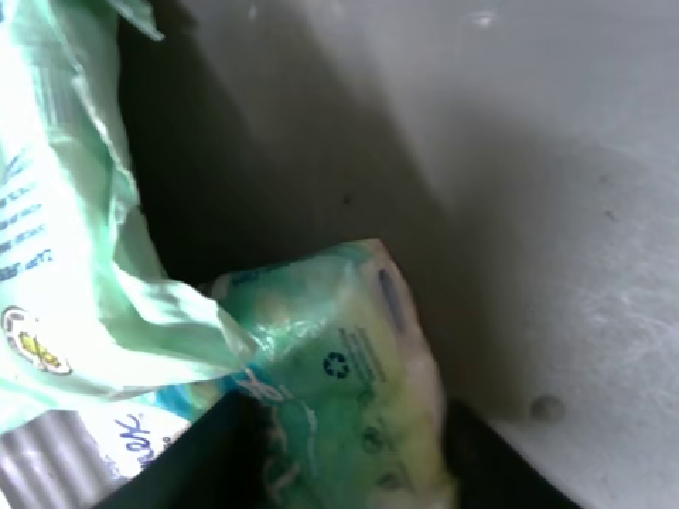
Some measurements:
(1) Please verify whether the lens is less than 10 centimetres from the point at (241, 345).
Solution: yep
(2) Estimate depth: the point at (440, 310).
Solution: approx. 9.6 centimetres
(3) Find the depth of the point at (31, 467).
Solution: approx. 13.8 centimetres
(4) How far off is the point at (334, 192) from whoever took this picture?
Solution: approx. 9.4 centimetres
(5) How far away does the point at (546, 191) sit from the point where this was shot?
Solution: approx. 8.5 centimetres
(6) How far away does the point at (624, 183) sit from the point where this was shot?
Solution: approx. 8.1 centimetres
